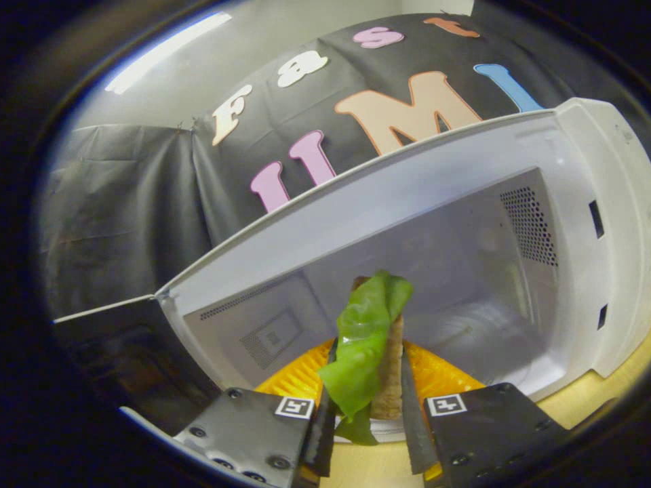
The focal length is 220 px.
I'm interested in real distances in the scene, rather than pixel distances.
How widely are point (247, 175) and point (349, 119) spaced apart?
1.281 feet

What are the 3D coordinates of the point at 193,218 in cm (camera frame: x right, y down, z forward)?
(-55.3, -11.9, 77.5)

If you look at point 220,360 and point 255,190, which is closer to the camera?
point 220,360

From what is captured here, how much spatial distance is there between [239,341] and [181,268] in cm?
65.7

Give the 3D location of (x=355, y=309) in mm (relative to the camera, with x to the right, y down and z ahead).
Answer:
(16, 41, 113)

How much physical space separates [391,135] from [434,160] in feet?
1.606

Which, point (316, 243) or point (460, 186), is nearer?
point (460, 186)

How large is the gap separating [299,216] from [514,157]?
101 mm

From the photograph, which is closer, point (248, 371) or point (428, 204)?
point (428, 204)

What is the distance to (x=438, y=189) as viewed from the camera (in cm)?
7.3

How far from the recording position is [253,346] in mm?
193

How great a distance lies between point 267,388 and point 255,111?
0.922 meters

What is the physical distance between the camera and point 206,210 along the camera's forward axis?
2.631 feet

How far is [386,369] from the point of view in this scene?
96 millimetres

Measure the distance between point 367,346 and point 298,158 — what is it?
602 millimetres

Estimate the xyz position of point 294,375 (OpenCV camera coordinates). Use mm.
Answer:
(-20, 76, 92)

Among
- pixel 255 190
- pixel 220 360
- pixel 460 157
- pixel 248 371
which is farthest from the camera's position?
pixel 255 190

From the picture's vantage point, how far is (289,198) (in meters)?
0.606

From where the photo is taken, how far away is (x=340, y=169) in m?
0.531

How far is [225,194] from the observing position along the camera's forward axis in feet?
2.414

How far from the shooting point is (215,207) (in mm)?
770

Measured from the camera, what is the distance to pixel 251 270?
0.110 meters

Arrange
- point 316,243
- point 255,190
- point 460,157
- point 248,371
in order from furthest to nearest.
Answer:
point 255,190 → point 248,371 → point 316,243 → point 460,157
